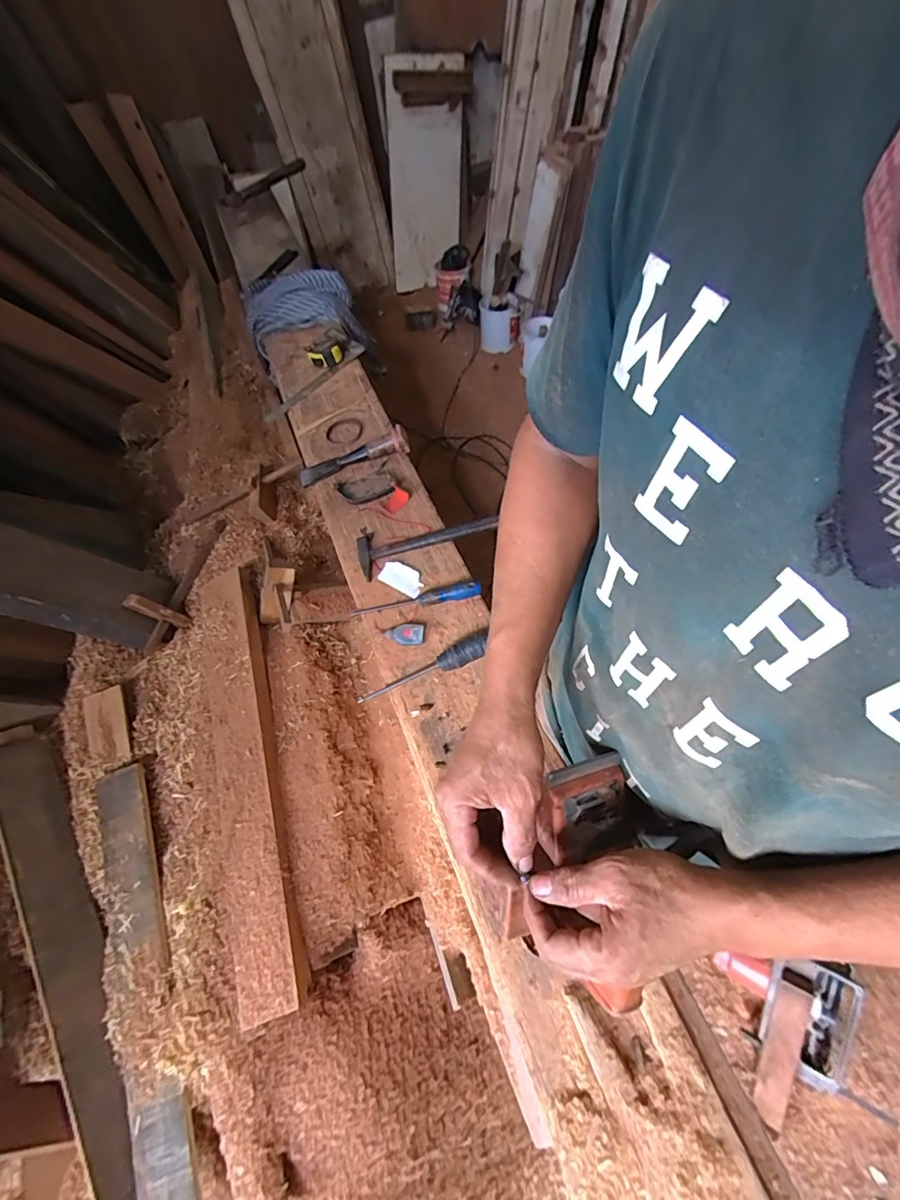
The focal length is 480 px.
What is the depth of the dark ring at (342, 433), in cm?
105.0
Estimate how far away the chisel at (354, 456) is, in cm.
98.5
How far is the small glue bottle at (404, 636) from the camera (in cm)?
78.2
